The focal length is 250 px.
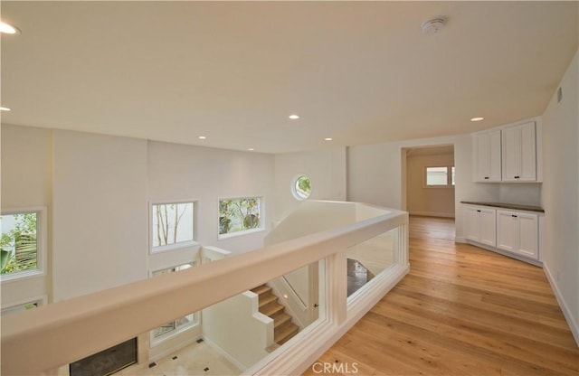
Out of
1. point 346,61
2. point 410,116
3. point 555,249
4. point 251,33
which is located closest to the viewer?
point 251,33

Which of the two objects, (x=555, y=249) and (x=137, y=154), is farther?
(x=137, y=154)

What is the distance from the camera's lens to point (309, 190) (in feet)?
25.9

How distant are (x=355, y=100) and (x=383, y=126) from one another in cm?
171

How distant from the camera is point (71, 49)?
1.78 metres

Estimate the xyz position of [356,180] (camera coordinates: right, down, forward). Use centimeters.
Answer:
(184, -21, 684)

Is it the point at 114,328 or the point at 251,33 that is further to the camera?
the point at 251,33

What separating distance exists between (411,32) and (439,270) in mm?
3067

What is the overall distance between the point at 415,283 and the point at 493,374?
56.1 inches

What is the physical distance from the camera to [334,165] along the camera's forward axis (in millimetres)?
7164

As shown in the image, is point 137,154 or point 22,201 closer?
point 22,201

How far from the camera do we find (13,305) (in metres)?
4.04

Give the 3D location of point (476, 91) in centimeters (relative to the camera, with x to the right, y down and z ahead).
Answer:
(202, -104, 271)

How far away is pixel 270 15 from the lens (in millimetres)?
1458

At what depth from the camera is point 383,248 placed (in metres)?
3.56

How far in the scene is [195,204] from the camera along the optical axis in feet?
21.6

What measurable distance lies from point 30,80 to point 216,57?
1854 mm

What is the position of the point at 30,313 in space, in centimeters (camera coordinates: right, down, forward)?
(-81, 39, 78)

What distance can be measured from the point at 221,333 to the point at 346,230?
3.72m

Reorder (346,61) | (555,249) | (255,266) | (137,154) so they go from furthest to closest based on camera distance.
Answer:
(137,154), (555,249), (346,61), (255,266)

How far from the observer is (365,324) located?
214 centimetres

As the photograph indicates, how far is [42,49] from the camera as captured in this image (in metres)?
1.78

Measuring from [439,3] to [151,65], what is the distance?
2059mm
